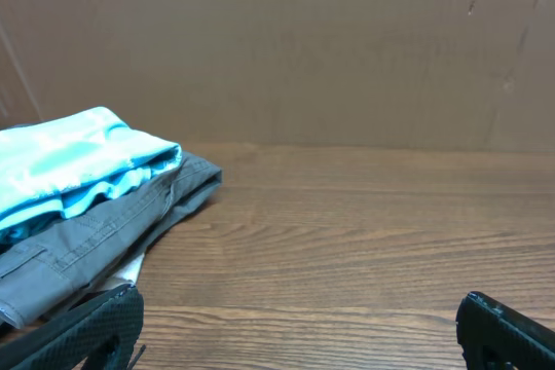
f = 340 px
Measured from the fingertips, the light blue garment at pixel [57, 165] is 322 mm away.
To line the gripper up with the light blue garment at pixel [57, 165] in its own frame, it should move 233 mm to the left and 48 mm down.
